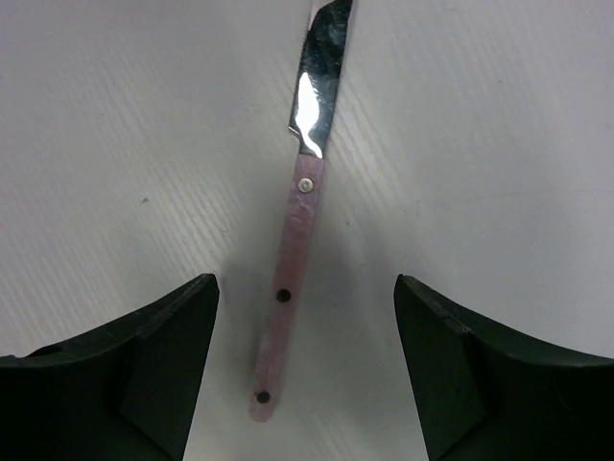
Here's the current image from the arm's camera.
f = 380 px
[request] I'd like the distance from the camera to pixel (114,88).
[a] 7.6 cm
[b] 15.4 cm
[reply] [b]
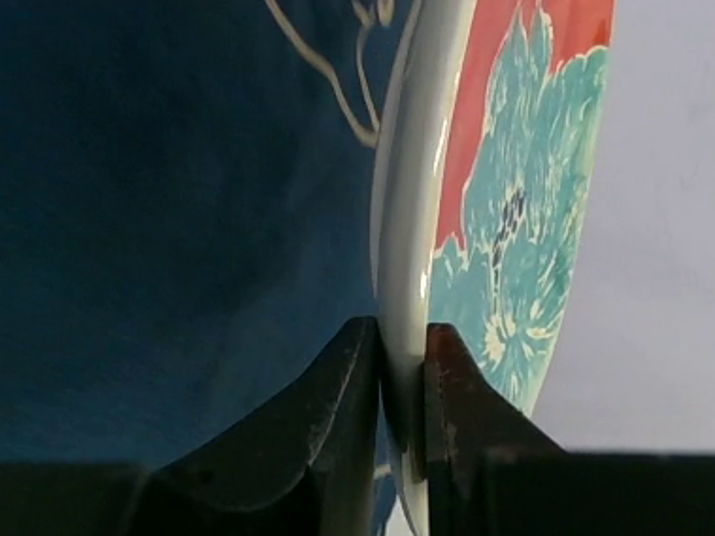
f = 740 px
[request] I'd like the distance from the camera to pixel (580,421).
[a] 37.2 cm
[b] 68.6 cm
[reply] [b]
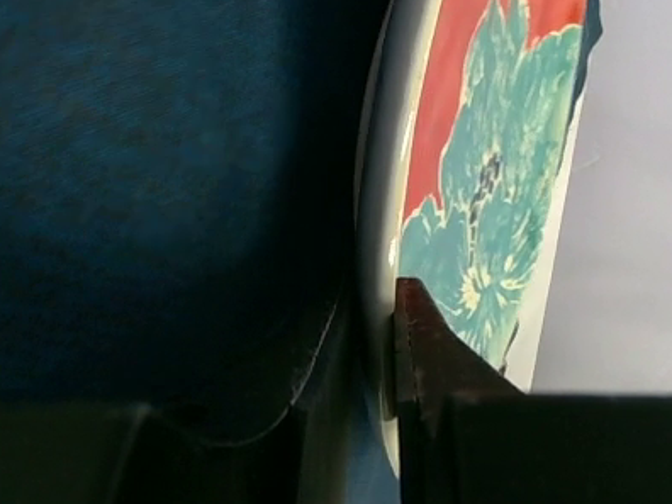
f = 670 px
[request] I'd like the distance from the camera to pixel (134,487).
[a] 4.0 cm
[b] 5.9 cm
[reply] [a]
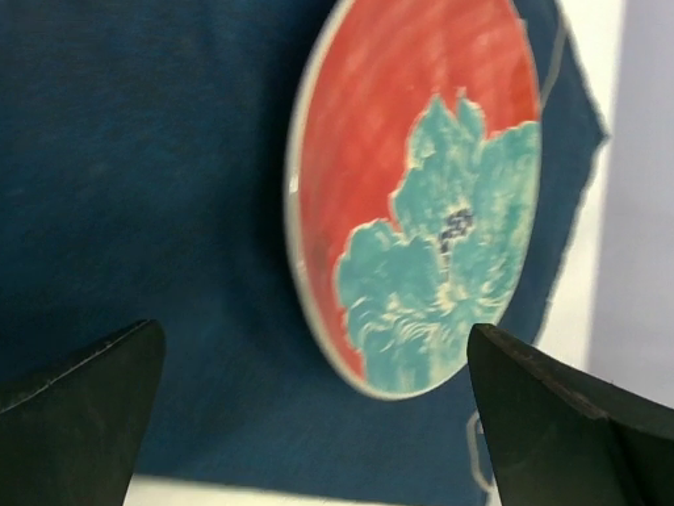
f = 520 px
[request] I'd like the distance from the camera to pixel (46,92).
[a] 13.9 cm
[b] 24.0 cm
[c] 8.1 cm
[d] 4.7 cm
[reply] [a]
